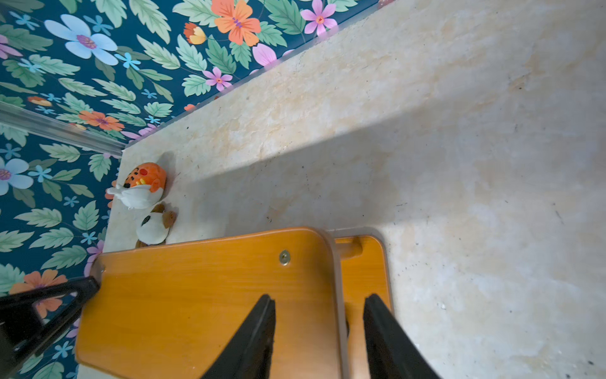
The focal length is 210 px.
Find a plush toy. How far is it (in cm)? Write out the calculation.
Location: (139, 194)
Edge pixels: (129, 173), (153, 204)
Apparent size = √((153 - 129)² + (204 - 173)²) = 39 px
Real size ≈ 7.6 cm
Depth = focal length · real size / apparent size = 210 · 7.6 / 39 = 40.9 cm
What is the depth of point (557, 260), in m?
0.17
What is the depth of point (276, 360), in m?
0.11
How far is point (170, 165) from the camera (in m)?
0.49
